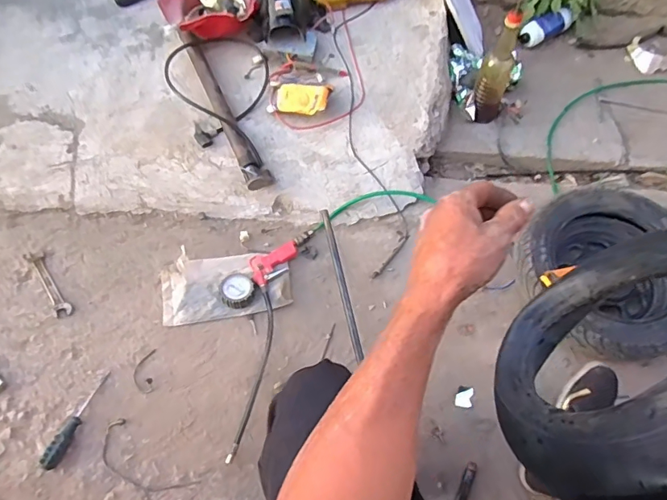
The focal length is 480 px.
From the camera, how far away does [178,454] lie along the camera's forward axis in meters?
0.83

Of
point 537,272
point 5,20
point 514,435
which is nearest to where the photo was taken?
point 514,435

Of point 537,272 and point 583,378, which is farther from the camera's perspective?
point 537,272

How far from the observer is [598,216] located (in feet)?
3.51

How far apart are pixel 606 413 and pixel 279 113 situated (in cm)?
95.0

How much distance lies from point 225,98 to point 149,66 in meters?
0.22

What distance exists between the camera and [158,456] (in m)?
0.83

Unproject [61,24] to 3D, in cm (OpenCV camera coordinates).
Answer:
(-69.6, -57.0, 129.1)

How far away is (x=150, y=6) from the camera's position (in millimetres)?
1292

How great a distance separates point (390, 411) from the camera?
35.2cm

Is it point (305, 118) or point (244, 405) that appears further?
point (305, 118)

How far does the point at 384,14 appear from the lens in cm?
130.1

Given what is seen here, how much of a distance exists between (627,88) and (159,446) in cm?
150.3

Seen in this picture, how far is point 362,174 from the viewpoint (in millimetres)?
1130

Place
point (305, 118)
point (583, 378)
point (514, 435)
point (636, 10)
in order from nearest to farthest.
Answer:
point (514, 435), point (583, 378), point (305, 118), point (636, 10)

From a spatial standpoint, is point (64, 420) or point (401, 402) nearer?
point (401, 402)

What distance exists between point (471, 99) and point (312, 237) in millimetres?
569

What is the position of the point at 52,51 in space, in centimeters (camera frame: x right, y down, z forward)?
(-70.3, -48.9, 125.6)

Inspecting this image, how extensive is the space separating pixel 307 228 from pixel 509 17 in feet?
2.06

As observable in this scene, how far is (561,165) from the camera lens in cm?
123.0

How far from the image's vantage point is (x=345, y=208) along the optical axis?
1121 mm

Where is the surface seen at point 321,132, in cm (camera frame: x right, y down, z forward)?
(-2.7, -27.4, 116.7)

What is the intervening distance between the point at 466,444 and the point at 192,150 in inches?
34.38
